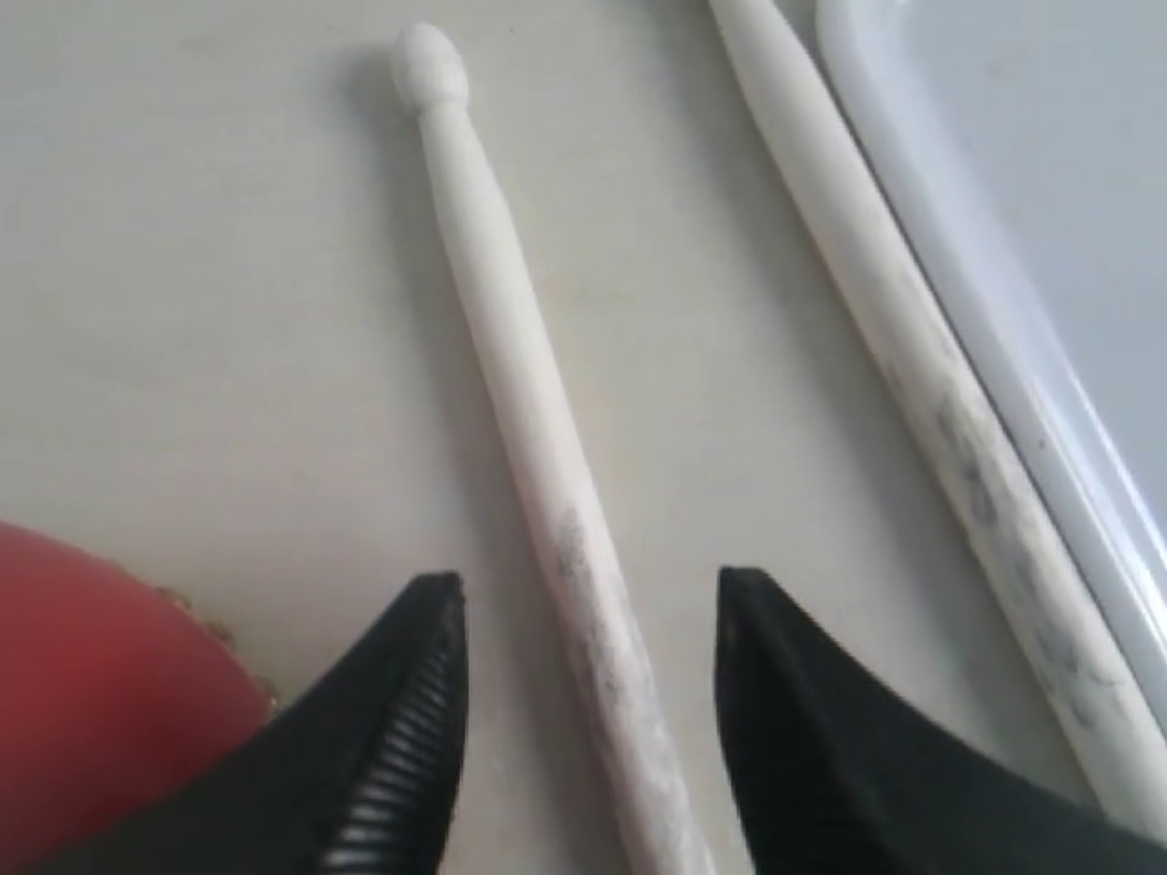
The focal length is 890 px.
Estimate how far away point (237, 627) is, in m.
0.16
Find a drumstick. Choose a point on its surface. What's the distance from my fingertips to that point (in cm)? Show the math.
Where the fingertips would meet: pixel (592, 635), depth: about 12.0 cm
Drumstick: pixel (560, 502), depth: about 15.8 cm
Forward = object depth - fingertip depth = 15.8 - 12.0 = 3.8 cm
Right of the fingertips: about -0.5 cm
Down from the fingertips: about -1.3 cm
Straight-line distance = sqrt(forward^2 + right^2 + down^2) = sqrt(3.8^2 + (-0.5)^2 + (-1.3)^2) = 4.0 cm
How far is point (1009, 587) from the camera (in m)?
0.15
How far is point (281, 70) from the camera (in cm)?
17.0
